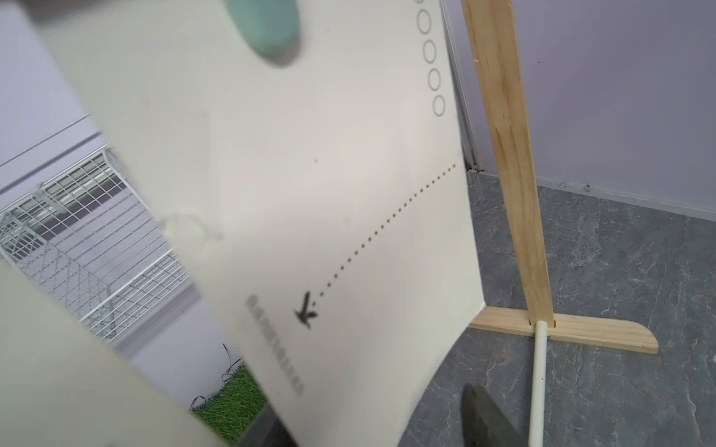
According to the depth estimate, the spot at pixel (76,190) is 38.8 centimetres from the camera.
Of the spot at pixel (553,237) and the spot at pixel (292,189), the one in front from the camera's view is the spot at pixel (292,189).
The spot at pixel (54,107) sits 36.3 centimetres from the camera.
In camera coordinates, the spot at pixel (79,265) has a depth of 41.2 centimetres.
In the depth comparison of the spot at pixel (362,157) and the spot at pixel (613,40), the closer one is the spot at pixel (362,157).
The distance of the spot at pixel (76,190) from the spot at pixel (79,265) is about 8.9 centimetres.
